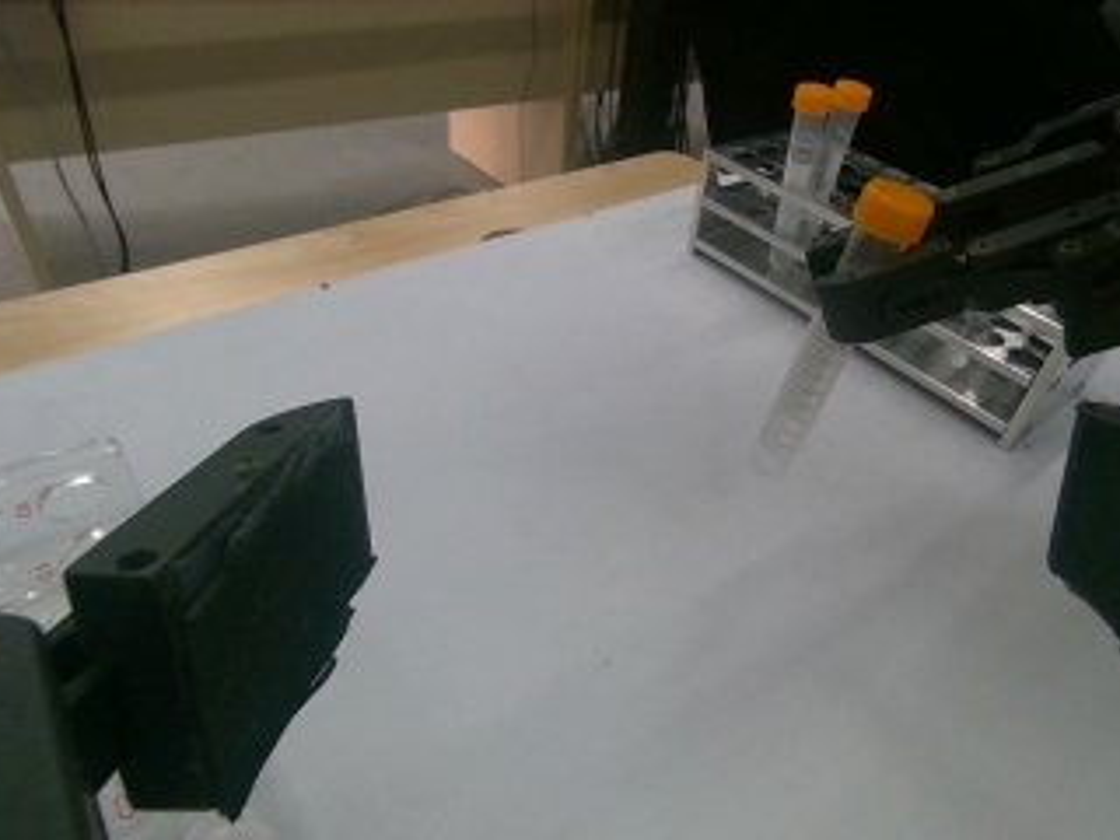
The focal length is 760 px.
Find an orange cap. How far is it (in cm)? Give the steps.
Position in the image: (894, 208)
Endpoints: (862, 195), (924, 226)
Apparent span = √((924 - 862)² + (226 - 195)²) = 69 px
Physical span ≈ 2.0 cm
Depth = focal length · physical span / apparent span = 760 · 2.0 / 69 = 22.0 cm
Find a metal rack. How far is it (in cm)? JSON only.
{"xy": [988, 358], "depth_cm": 38.5}
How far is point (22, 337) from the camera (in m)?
0.399
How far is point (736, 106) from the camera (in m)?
1.445
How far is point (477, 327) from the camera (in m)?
0.423
